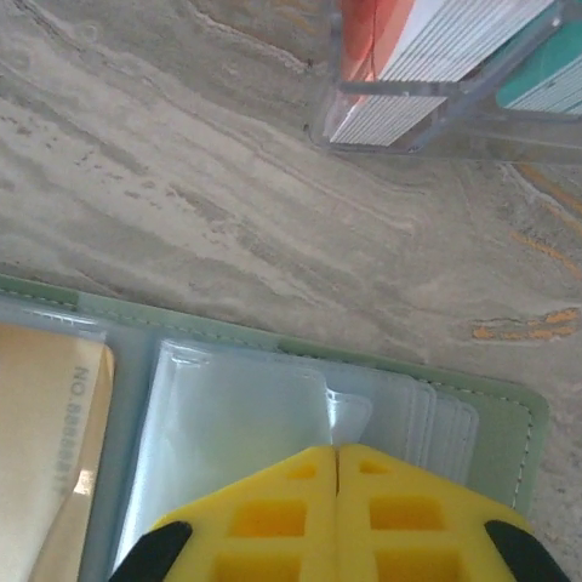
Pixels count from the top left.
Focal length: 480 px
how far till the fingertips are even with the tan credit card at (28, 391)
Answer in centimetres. About 0.6cm along the axis.
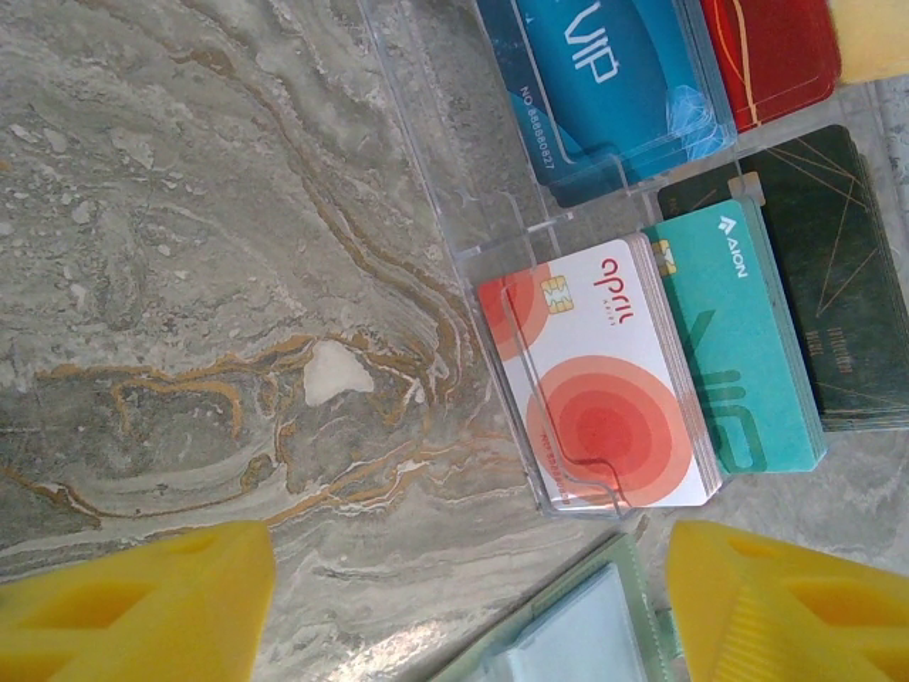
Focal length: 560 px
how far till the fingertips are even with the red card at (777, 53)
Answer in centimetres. About 9.6cm along the axis.
